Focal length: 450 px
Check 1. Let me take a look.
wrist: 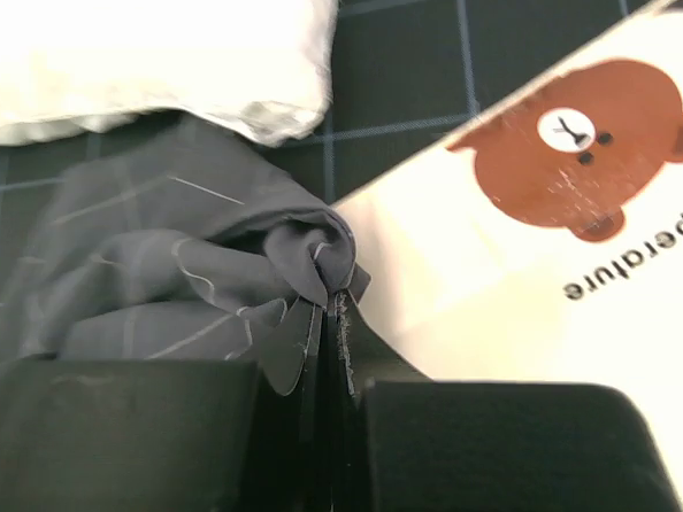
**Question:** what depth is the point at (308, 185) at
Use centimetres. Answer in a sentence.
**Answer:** Relative to the camera, the point at (308, 185) sits at a depth of 33.2 centimeters.

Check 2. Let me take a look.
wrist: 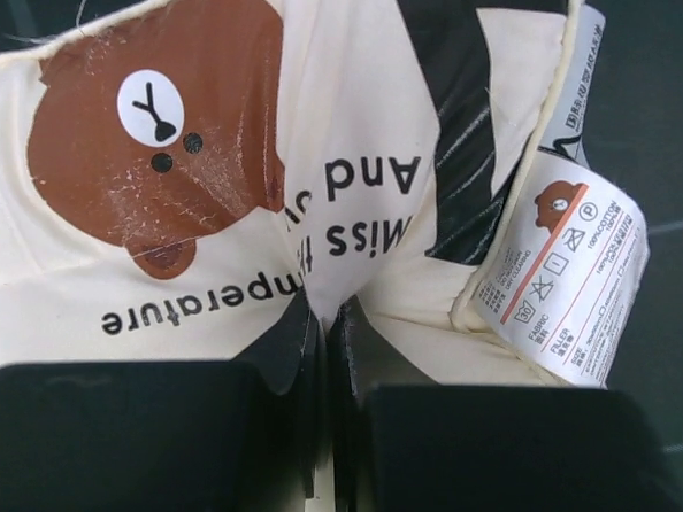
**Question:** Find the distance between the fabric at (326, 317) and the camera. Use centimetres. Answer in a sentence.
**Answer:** From where the picture was taken, the fabric at (326, 317) is about 13.2 centimeters away.

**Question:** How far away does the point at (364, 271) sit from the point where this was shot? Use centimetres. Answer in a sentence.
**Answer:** From the lens, the point at (364, 271) is about 13.5 centimeters away.

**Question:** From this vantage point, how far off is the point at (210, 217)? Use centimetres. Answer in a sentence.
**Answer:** As far as I can tell, the point at (210, 217) is 16.4 centimeters from the camera.

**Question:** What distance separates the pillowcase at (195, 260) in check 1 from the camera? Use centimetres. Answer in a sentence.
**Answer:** The image puts the pillowcase at (195, 260) in check 1 at a depth of 20.6 centimeters.

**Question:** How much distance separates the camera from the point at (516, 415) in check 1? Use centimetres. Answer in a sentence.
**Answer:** The distance between the lens and the point at (516, 415) in check 1 is 3.2 centimeters.

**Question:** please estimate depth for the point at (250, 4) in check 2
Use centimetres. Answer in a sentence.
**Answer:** As far as I can tell, the point at (250, 4) in check 2 is 16.2 centimeters from the camera.

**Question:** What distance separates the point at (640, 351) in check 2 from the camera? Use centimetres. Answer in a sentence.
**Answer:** Measured from the camera, the point at (640, 351) in check 2 is 21.1 centimeters away.

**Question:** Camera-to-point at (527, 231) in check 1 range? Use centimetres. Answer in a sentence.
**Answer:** The z-distance from the camera to the point at (527, 231) in check 1 is 20.9 centimeters.

